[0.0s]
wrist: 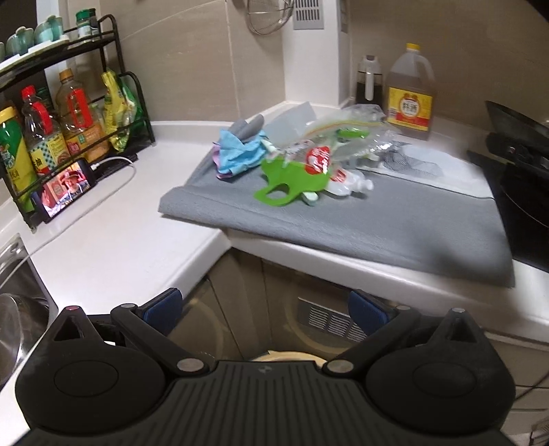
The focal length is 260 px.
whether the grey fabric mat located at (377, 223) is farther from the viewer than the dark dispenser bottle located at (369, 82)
No.
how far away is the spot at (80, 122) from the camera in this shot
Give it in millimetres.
Approximately 429 mm.
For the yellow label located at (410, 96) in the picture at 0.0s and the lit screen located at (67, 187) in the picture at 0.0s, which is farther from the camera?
The yellow label.
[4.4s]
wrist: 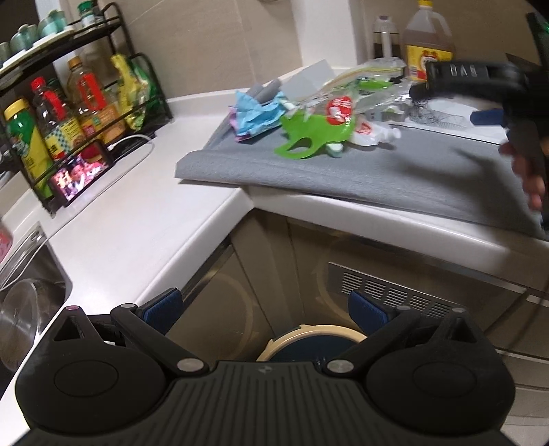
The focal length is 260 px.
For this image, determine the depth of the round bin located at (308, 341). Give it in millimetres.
Approximately 505 mm.
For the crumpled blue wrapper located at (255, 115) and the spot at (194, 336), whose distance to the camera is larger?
The crumpled blue wrapper located at (255, 115).
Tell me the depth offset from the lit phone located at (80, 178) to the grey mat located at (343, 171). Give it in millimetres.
Approximately -185 mm.
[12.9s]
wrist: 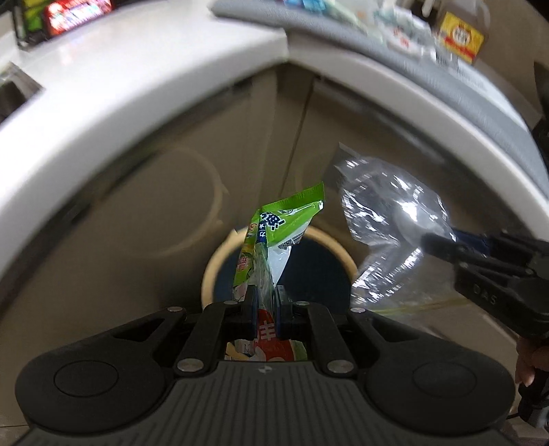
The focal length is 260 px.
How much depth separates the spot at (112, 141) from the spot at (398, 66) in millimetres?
Approximately 52 mm.
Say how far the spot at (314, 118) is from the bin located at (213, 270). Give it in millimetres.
Approximately 290 mm.
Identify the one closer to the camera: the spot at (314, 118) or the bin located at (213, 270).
The spot at (314, 118).
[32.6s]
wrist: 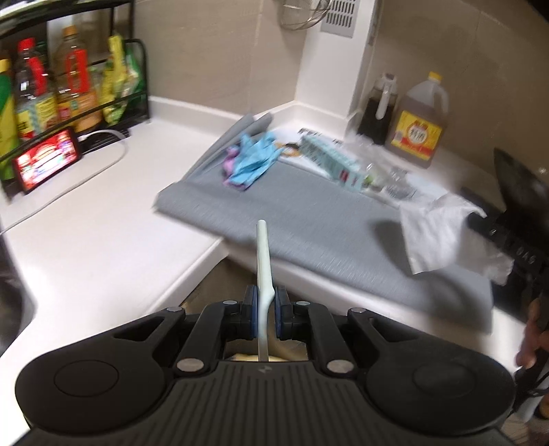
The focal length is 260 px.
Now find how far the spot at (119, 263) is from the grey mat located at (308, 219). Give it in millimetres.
Approximately 253 mm.
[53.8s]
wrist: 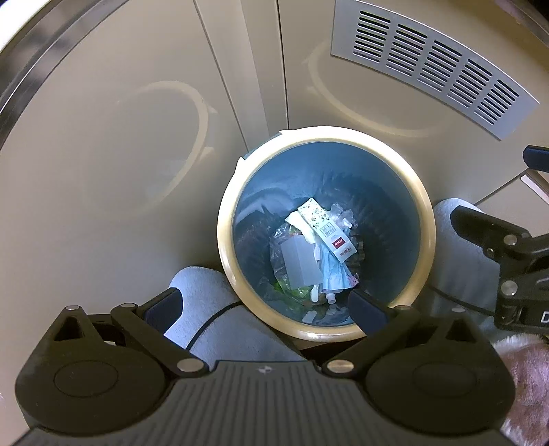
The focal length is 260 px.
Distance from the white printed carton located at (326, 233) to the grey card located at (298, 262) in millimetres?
Approximately 74 mm.
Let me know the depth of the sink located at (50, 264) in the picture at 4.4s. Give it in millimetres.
Approximately 305 mm.
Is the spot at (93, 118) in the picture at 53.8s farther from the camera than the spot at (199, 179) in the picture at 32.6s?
No.
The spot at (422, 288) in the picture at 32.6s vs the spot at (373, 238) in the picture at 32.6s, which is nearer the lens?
The spot at (422, 288) in the picture at 32.6s.
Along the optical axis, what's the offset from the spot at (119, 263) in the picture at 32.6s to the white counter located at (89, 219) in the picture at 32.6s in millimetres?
Approximately 41 mm.
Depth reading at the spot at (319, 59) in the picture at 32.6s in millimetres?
Approximately 516 mm.
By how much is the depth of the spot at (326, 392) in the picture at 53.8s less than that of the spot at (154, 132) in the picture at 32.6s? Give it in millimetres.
472 mm.
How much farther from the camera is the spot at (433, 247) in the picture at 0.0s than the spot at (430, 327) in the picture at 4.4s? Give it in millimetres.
180 mm.
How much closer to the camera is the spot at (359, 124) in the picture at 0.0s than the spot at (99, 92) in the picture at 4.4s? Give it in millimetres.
72 mm.
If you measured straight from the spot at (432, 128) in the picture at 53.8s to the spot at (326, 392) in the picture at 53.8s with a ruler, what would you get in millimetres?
Approximately 331 mm.
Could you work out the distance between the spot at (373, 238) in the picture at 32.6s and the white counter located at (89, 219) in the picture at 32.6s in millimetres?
Approximately 414 mm.
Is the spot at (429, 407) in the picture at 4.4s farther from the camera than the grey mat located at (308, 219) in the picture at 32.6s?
No.
